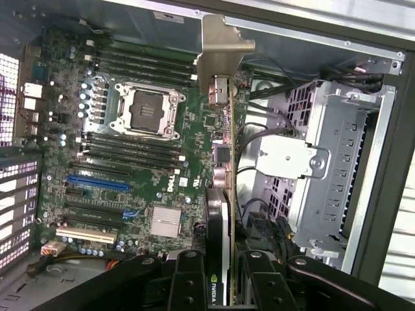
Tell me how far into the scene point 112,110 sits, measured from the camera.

0.368 meters

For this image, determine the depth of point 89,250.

0.385 meters

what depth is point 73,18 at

0.304 meters

